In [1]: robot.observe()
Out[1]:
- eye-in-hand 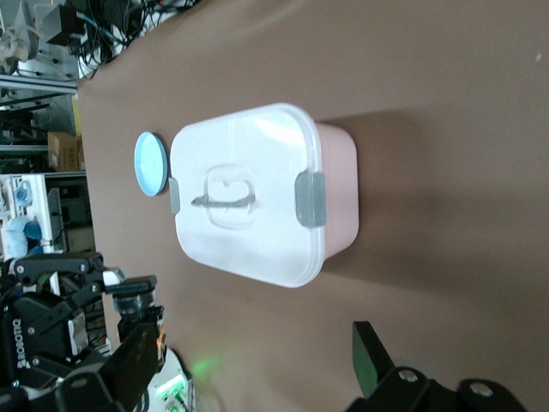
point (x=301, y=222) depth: 41 cm
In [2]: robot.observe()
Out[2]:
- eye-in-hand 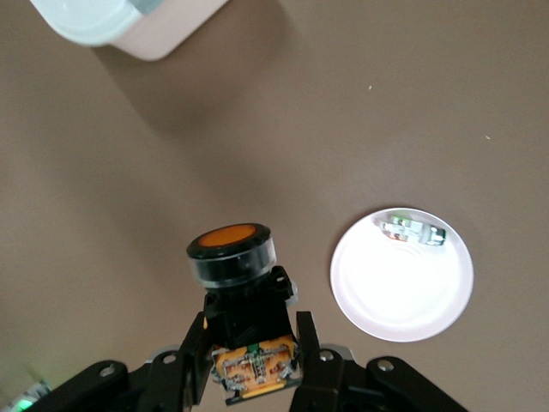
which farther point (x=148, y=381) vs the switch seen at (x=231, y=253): The switch seen at (x=231, y=253)
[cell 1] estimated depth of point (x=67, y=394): 10 cm
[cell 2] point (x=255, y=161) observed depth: 48 cm
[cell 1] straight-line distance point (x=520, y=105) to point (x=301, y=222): 28 cm
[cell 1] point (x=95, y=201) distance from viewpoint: 142 cm
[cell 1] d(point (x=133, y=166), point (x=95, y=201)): 45 cm
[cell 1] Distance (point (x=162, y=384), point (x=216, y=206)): 71 cm
